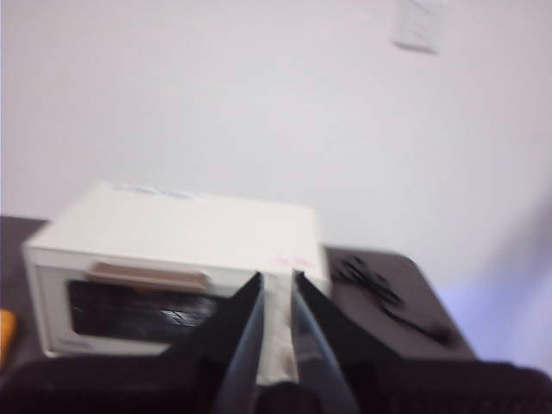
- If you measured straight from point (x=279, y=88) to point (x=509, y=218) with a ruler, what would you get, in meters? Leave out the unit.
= 0.651
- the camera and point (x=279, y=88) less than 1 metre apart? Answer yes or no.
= Yes.
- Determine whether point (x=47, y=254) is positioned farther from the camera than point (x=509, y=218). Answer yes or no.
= No.
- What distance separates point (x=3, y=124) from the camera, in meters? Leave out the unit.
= 0.812
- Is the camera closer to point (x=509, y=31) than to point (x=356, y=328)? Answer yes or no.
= No.
